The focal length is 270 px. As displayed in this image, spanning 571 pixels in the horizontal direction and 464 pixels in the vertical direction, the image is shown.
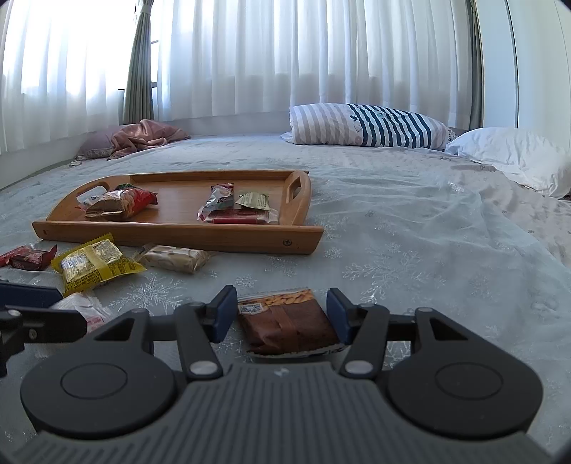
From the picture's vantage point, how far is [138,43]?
1250mm

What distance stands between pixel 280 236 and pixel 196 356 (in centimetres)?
17.2

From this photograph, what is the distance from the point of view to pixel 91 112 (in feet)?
3.629

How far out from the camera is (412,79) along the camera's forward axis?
1362 millimetres

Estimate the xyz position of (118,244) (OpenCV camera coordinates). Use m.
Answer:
(-0.173, 0.018, 0.241)

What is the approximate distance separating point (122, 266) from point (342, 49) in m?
1.698

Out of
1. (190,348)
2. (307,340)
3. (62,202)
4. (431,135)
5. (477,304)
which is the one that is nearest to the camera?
(190,348)

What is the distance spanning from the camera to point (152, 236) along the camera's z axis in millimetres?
235

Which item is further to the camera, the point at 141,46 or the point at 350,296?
the point at 141,46

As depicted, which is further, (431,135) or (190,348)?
(431,135)

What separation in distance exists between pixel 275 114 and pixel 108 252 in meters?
1.577

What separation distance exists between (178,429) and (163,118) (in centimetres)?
195.8

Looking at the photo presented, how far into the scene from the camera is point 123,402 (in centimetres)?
3.9

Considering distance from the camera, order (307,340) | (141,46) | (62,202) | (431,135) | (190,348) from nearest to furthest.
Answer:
(190,348), (307,340), (62,202), (431,135), (141,46)

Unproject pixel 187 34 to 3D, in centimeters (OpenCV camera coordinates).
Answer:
(-65.7, -131.6, 137.3)

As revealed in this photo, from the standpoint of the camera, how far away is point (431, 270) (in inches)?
7.83

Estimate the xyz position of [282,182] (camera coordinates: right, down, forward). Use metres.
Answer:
(-0.002, -0.075, 0.441)

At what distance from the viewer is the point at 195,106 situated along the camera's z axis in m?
1.599

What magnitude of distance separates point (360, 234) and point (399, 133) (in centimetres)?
111.6

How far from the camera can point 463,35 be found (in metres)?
1.147

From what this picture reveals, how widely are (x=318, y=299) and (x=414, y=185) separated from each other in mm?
406

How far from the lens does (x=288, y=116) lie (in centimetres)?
158.2

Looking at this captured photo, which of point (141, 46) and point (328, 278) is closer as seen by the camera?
point (328, 278)
